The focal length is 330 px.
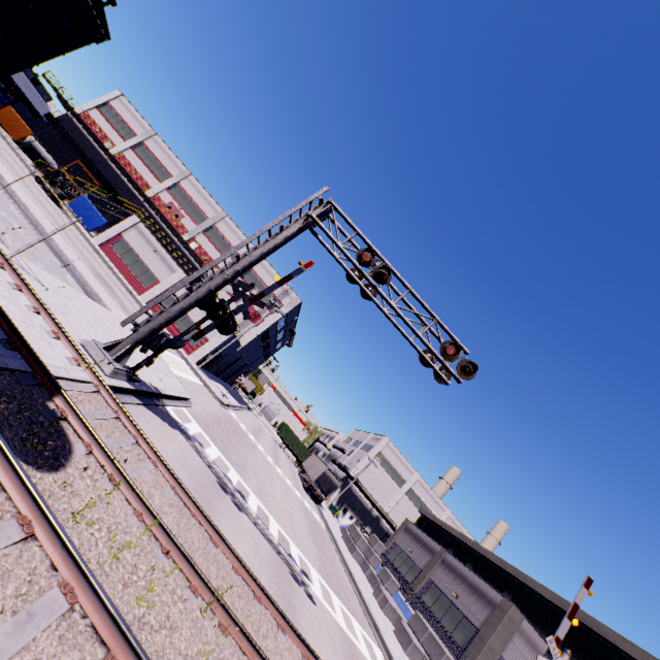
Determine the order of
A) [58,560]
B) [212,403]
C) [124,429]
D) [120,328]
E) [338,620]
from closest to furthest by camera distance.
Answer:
1. [58,560]
2. [124,429]
3. [338,620]
4. [120,328]
5. [212,403]

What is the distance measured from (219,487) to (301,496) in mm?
23824

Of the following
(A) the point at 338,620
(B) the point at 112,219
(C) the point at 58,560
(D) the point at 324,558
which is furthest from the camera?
(B) the point at 112,219

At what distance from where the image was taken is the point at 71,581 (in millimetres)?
3678

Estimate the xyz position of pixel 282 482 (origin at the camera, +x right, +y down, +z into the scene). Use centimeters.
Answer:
(-405, 1283, 2784)

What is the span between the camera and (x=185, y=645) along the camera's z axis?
4699 millimetres

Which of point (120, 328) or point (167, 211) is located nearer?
point (120, 328)

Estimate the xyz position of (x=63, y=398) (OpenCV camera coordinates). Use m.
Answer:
(-4.89, 1.26, 6.06)

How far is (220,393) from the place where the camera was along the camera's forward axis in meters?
33.4

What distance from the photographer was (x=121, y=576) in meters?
4.61

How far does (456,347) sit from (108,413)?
983 centimetres

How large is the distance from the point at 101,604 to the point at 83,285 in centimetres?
1792

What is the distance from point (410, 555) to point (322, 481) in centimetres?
1938

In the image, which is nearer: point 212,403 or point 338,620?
point 338,620

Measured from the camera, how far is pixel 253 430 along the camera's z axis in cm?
3881

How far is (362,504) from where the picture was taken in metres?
55.1

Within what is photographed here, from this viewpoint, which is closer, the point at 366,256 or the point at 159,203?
the point at 366,256

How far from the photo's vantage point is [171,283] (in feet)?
113

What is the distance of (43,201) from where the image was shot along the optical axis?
2517 centimetres

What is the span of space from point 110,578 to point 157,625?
0.95 meters

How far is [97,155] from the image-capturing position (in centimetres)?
4500

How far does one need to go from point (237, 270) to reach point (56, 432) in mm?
6679

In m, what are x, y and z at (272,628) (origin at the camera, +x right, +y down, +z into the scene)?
(-1.25, 6.52, 7.21)
